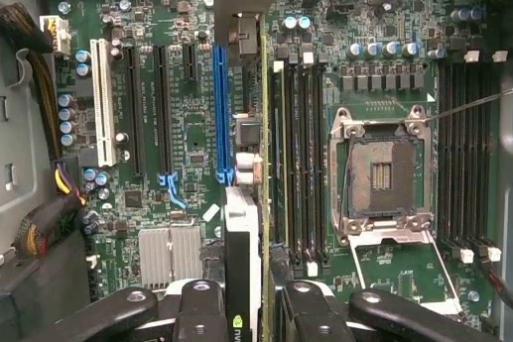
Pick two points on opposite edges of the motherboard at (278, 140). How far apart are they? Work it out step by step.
Real span ≈ 31.8 cm
Endpoints: (62, 140), (495, 140)
Apparent span = 495 - 62 = 433 px
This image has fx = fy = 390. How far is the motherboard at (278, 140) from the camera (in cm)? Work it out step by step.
Distance from the camera = focal length * real span / apparent span = 390 * 31.8 / 433 = 28.6 cm
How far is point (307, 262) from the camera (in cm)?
28.2
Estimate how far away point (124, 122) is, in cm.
27.8
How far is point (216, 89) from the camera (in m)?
0.27
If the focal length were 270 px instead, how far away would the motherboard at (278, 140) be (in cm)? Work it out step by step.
Distance from the camera = focal length * real span / apparent span = 270 * 31.8 / 433 = 19.8 cm
